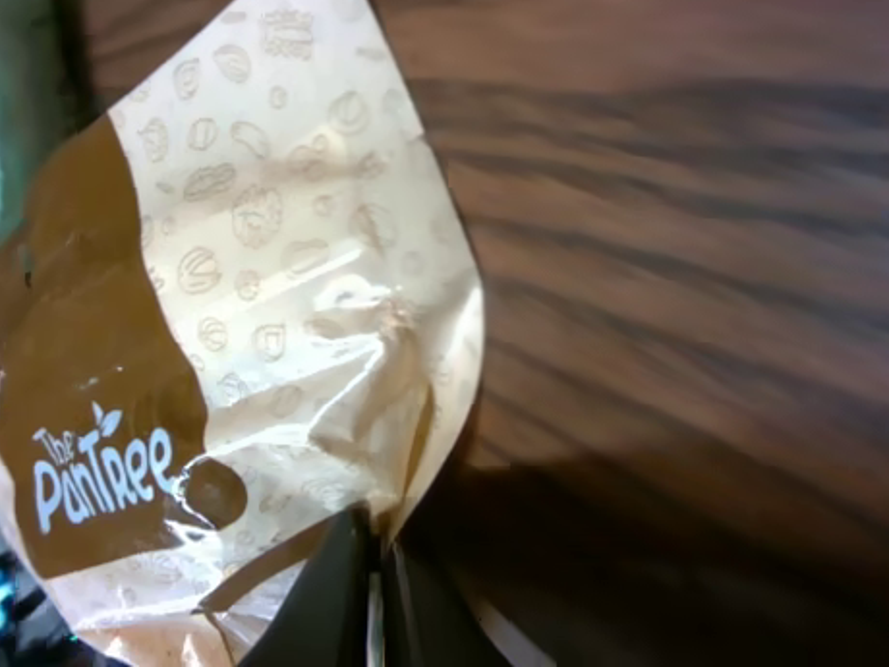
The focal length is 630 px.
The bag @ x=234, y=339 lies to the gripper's left.
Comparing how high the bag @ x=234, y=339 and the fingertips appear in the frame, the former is higher.
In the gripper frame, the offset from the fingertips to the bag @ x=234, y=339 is 0.9 inches to the left, 1.1 inches up and 0.5 inches forward.
